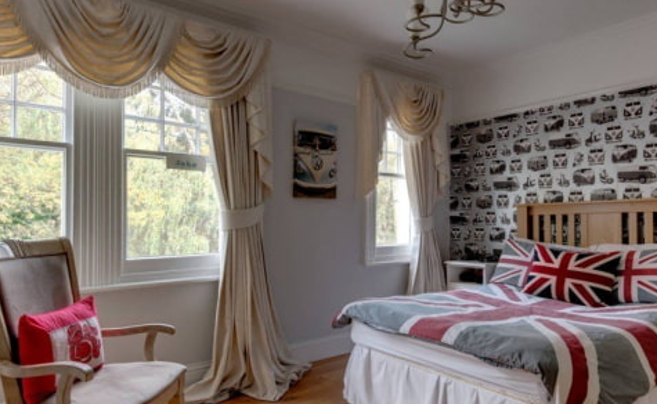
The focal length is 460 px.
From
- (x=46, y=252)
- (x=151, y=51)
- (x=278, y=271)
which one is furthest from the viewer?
(x=278, y=271)

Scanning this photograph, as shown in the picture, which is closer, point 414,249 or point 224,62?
point 224,62

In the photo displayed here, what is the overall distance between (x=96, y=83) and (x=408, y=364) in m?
2.31

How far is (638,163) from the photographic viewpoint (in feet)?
10.6

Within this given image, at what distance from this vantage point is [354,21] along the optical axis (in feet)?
11.0

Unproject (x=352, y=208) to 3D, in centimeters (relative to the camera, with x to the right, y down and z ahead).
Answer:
(21, 5, 387)

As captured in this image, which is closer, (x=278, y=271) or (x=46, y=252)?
(x=46, y=252)

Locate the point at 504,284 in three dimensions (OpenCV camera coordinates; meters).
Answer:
(1.30, 0.61, 3.31)

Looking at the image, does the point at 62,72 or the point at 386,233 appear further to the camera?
the point at 386,233

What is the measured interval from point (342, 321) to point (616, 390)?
1505 mm

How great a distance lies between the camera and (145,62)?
9.10 feet

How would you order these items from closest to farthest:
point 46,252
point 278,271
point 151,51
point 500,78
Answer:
point 46,252 → point 151,51 → point 278,271 → point 500,78

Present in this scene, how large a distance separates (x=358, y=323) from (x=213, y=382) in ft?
3.33

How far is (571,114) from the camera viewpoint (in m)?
3.65

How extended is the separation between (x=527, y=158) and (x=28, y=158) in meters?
3.65

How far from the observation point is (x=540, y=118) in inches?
152

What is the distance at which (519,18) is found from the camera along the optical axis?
3.24 metres

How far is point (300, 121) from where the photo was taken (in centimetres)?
356

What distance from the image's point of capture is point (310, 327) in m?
3.62

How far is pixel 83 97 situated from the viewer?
2746 mm

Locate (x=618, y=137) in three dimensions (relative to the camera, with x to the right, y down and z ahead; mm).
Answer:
(2207, -487, 3353)

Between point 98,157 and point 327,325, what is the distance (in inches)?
80.9

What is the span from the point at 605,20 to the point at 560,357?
2651mm
